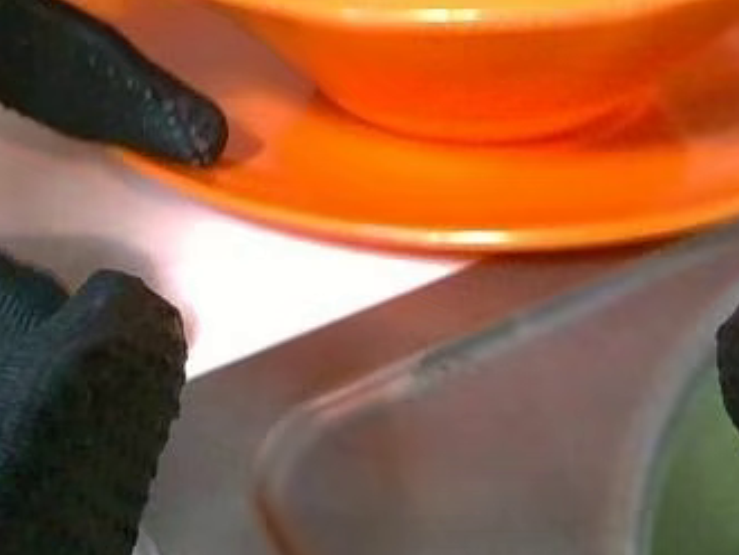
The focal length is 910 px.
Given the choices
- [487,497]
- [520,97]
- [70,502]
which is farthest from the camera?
[520,97]

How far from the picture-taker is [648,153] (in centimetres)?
20.1

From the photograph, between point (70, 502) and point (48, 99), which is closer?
point (70, 502)

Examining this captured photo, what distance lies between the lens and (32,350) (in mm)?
80

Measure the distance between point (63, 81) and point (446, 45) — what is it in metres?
0.087

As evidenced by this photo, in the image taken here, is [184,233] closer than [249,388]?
No

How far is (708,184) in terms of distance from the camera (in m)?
0.188

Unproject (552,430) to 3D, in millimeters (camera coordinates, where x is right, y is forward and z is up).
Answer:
(31, 149, -26)

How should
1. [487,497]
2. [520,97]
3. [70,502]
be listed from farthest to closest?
1. [520,97]
2. [487,497]
3. [70,502]

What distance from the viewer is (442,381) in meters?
0.158

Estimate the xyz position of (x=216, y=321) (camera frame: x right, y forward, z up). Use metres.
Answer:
(-0.030, 0.178, -0.009)

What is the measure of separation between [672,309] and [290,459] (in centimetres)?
7.8

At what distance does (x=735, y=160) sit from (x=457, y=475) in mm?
104

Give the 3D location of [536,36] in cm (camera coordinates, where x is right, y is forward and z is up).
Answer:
(2.9, 15.1, 4.1)

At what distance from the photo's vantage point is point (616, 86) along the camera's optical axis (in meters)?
0.184

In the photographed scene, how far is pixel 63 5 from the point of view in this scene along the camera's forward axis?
19.1 cm

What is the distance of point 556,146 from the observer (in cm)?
20.5

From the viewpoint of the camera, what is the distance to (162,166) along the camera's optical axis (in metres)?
0.198

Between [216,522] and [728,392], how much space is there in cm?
7.8

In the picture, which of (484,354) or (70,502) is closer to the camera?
(70,502)

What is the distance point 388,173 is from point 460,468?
78mm

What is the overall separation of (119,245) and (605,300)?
10.4 cm

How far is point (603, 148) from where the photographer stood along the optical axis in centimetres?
20.4
